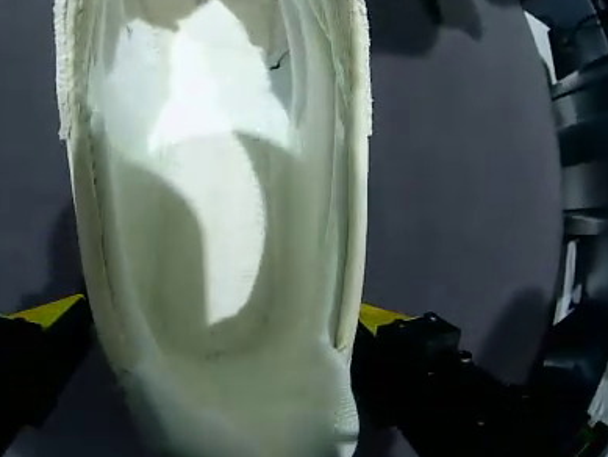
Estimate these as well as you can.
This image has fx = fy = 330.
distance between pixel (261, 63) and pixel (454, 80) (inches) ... 6
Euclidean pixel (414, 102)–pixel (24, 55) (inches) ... 10
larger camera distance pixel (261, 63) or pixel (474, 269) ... pixel (474, 269)
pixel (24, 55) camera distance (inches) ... 5
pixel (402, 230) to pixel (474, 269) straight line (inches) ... 3
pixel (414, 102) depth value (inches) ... 8
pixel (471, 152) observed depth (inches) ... 9
